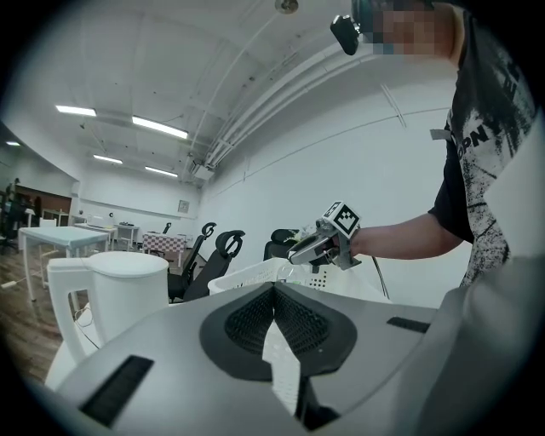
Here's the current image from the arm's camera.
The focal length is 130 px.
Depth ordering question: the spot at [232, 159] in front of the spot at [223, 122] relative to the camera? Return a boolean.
False

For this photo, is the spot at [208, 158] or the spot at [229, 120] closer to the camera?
The spot at [229, 120] is nearer.

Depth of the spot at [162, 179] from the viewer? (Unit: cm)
It's about 443 cm away.

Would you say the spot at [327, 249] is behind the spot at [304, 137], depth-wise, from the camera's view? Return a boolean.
False

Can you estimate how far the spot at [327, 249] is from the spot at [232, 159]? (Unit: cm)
Somewhere around 367 cm.

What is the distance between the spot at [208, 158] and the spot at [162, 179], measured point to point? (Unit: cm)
About 333 cm apart.

